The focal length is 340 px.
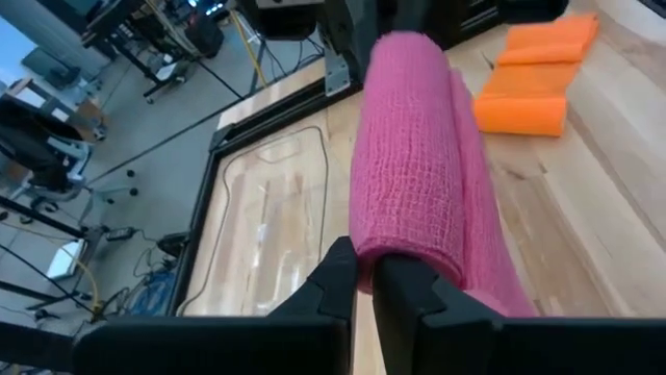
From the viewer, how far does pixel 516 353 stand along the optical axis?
3.5 centimetres

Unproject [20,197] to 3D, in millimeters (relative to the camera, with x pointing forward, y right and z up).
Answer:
(2679, -2534, -53)

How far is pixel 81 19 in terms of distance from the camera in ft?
12.329

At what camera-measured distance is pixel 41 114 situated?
8.817ft

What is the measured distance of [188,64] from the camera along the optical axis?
422.7 cm

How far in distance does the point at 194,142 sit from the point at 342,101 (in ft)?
9.144

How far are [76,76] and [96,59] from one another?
0.337 metres

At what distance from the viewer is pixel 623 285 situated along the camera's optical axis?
27.7 cm

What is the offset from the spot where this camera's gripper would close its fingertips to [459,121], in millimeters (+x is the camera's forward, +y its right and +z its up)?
(11, 34, 44)

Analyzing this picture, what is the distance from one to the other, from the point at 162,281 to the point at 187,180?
0.900 metres

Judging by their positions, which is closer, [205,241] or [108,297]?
[205,241]

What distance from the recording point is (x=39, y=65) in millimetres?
4053

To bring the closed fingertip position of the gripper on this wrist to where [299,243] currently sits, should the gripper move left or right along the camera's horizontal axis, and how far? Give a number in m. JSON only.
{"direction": "left", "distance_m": 0.063}

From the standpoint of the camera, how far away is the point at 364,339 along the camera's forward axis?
362 millimetres

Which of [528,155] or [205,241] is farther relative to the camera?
[205,241]

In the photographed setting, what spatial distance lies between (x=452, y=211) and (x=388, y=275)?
1.14 inches

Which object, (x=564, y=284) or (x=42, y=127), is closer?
(x=564, y=284)

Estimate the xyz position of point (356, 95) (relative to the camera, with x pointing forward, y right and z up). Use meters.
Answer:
(0.620, 0.038, 0.176)

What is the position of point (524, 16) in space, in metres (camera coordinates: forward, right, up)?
(0.194, 0.110, 0.101)

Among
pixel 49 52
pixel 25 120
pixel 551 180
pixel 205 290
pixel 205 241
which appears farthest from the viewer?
pixel 49 52

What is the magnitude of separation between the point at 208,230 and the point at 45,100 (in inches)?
179.52

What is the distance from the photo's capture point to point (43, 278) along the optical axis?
2.659 m

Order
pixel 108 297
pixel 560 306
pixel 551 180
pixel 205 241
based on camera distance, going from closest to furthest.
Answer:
pixel 560 306 < pixel 551 180 < pixel 205 241 < pixel 108 297

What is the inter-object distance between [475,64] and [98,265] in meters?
3.104

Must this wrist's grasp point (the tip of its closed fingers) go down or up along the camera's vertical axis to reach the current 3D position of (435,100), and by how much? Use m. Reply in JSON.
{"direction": "up", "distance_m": 0.051}

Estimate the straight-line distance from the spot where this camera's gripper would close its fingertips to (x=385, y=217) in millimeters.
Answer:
23

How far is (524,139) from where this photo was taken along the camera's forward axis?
40.0 centimetres
